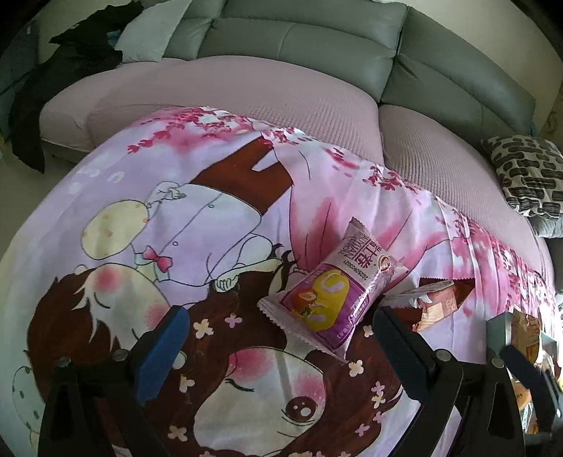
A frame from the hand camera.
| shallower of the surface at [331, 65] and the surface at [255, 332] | the surface at [255, 332] |
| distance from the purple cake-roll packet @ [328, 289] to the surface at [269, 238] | 6.4 centimeters |
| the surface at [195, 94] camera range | 38.2 centimeters |
